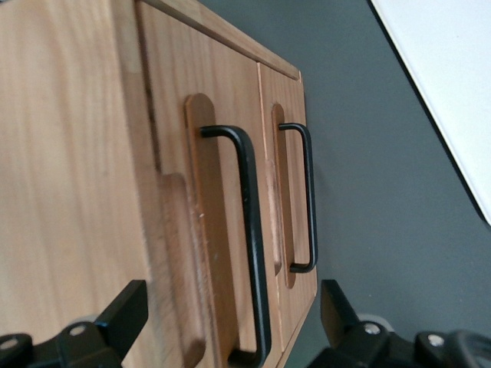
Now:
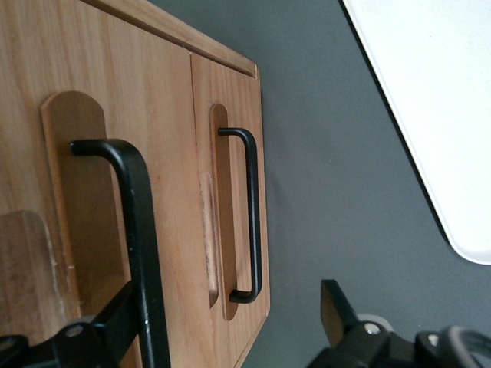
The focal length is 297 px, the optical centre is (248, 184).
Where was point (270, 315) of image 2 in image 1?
[317, 296]
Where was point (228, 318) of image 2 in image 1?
[289, 286]
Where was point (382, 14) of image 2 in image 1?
[412, 19]
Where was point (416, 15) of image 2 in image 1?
[444, 17]
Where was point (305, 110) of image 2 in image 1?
[344, 108]
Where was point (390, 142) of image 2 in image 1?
[425, 131]
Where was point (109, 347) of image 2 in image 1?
on the gripper
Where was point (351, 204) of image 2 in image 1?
[390, 189]
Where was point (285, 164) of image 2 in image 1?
[327, 156]
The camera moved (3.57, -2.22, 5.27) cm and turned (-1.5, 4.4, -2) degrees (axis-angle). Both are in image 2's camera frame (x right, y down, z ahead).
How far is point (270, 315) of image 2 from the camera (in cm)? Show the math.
In image 1: (317, 296)
Lens distortion: small
Corrected for the turn = (317, 296) rotated by (1.5, -4.4, 2) degrees = (289, 288)
Shift in y = 288 - 315 = -27 px
Pixels from centre = 288 - 184 = 104 px
Depth = (focal length * move down - pixels from centre * move ahead) / shift = (297 * (-2.22) - 104 * 5.27) / (-27) = (-659.34 - 548.08) / (-27) = -1207.42 / (-27) = 44.7 cm
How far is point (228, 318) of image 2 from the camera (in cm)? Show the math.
In image 1: (289, 286)
Lens distortion: small
Corrected for the turn = (289, 286) rotated by (1.5, -4.4, 2) degrees = (262, 278)
Shift in y = 278 - 318 = -40 px
Pixels from centre = 278 - 184 = 94 px
Depth = (focal length * move down - pixels from centre * move ahead) / shift = (297 * (-2.22) - 94 * 5.27) / (-40) = (-659.34 - 495.38) / (-40) = -1154.72 / (-40) = 28.9 cm
